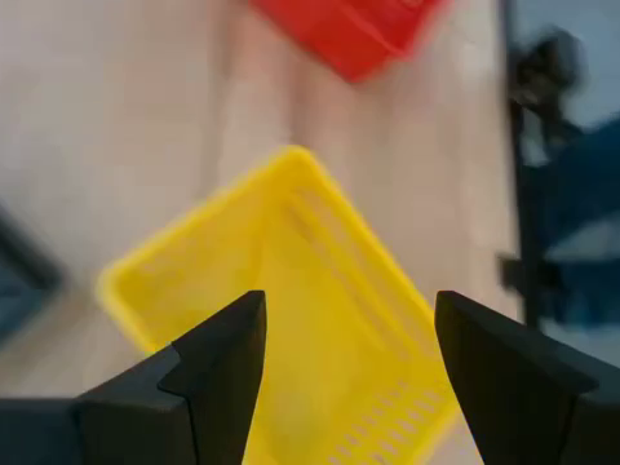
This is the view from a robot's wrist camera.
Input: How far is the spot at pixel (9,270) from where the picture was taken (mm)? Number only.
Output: 200
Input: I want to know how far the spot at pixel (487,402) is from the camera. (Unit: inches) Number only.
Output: 3.1
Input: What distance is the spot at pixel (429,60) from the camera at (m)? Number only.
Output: 0.319
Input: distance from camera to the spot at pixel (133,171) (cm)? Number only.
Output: 23.0
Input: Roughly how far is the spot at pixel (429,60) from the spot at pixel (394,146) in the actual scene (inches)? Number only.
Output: 3.3
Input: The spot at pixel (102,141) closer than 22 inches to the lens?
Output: yes
